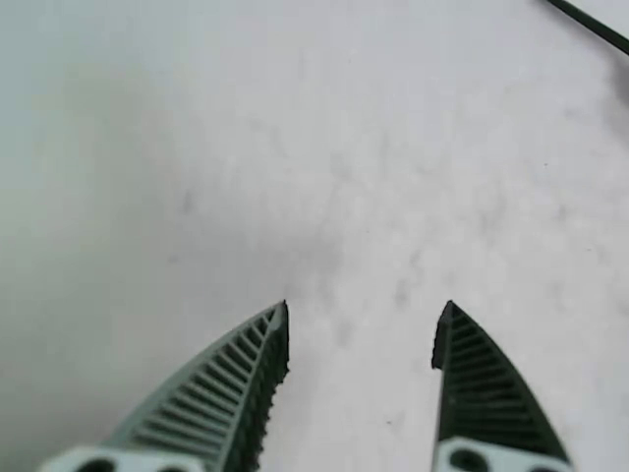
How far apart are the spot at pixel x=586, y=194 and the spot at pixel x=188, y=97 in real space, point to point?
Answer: Approx. 17.0 centimeters
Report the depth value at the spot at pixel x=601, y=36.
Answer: Approx. 18.5 centimeters
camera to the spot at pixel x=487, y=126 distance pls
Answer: Approx. 18.3 centimeters
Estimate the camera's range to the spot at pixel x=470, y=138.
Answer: Approx. 18.3 centimeters
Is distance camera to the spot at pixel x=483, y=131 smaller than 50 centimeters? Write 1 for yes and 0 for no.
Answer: 1
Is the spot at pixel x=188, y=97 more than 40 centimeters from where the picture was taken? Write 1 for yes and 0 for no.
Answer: 0
